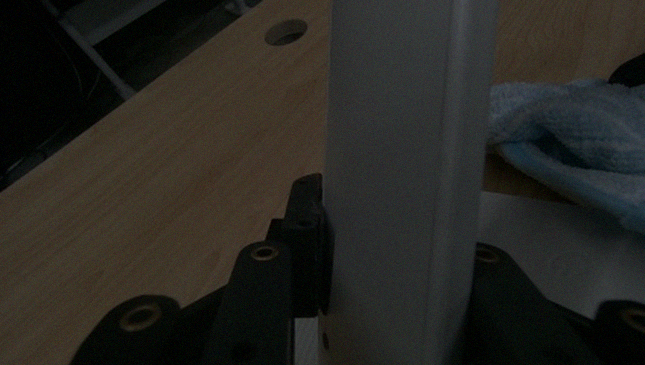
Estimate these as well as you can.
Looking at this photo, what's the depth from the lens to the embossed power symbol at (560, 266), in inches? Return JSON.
{"estimate_in": 6.5}
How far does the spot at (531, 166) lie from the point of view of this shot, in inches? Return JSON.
{"estimate_in": 7.2}
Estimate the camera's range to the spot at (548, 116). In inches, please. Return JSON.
{"estimate_in": 6.8}
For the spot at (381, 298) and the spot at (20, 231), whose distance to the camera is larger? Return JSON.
{"estimate": "spot at (20, 231)"}
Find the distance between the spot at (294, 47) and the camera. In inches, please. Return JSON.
{"estimate_in": 13.4}
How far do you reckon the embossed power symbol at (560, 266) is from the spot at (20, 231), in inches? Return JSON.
{"estimate_in": 15.6}
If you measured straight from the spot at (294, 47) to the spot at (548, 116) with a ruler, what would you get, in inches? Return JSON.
{"estimate_in": 9.7}
